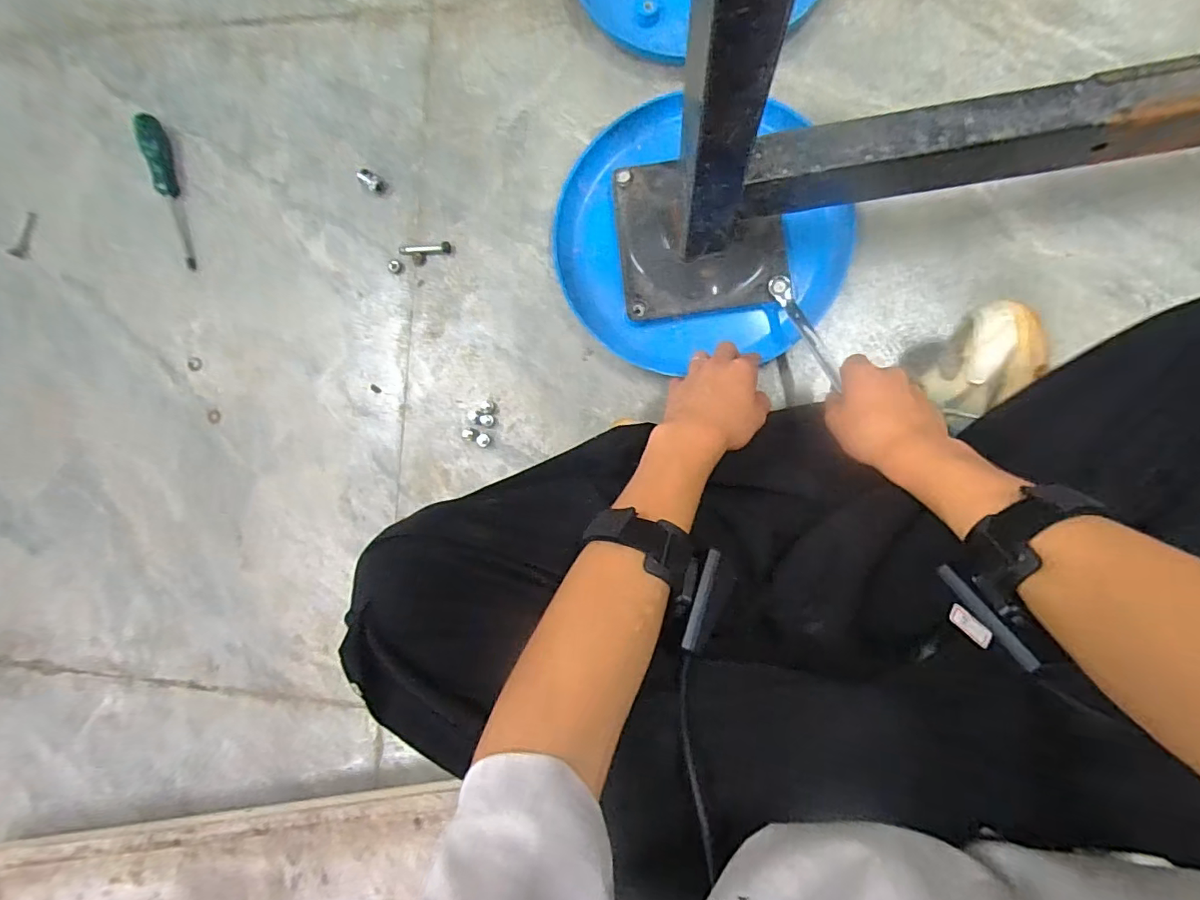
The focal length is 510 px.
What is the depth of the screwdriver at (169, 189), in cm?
61.1
